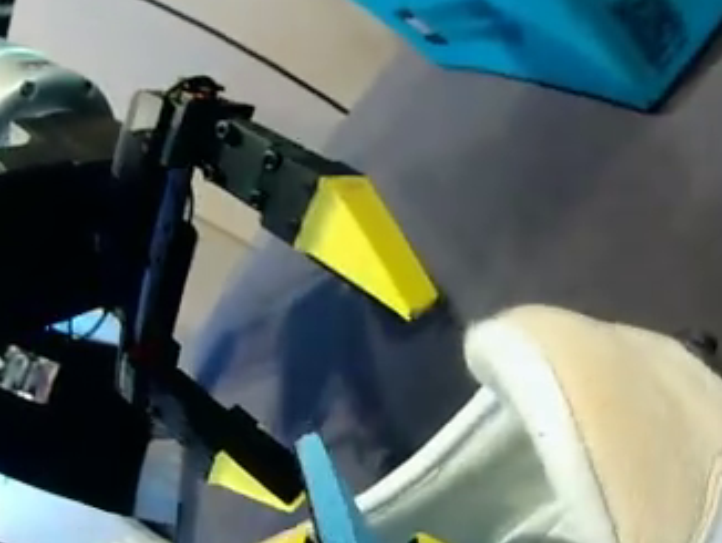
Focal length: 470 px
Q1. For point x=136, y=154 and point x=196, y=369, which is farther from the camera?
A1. Of point x=136, y=154 and point x=196, y=369, the camera is farther from point x=196, y=369.

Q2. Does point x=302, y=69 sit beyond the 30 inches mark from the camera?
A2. Yes.

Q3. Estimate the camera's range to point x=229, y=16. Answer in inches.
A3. Seen from the camera, point x=229, y=16 lies at a depth of 51.0 inches.

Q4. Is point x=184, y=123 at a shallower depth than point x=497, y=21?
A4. Yes.

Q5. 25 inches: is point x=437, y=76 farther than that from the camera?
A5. No.

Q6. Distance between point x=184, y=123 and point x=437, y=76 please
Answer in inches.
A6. distance from point x=184, y=123 to point x=437, y=76 is roughly 17.6 inches

